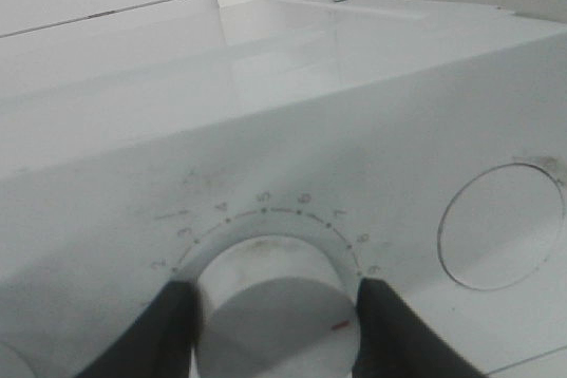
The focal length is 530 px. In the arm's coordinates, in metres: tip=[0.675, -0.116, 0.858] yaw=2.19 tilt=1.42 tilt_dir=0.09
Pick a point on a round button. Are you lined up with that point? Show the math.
Round button: at (503, 223)
Going straight down, the gripper lands at: (270, 323)
Gap right in the picture ≈ -0.006 m (as if seen from straight overhead; perspective puts the point's pixel right of the landing spot)
Gap up in the picture ≈ -0.013 m (as if seen from straight overhead; perspective puts the point's pixel above the landing spot)
Picture right, in the arm's axes = (cos(yaw), sin(yaw)) = (cos(2.19), sin(2.19)) = (-0.580, 0.814)
Picture up, in the arm's axes = (-sin(yaw), cos(yaw)) = (-0.814, -0.580)
Move = gap right × picture right + gap up × picture up = -0.006 × (-0.580, 0.814) + (-0.013) × (-0.814, -0.580) = (0.014, 0.003) m
New position = tip + move = (0.675, -0.116) + (0.014, 0.003) = (0.689, -0.113) m
Length of the move = √(0.014² + 0.003²) = 0.014 m
Lined up (within 0.02 m)? 0.014 < 0.02, so yes
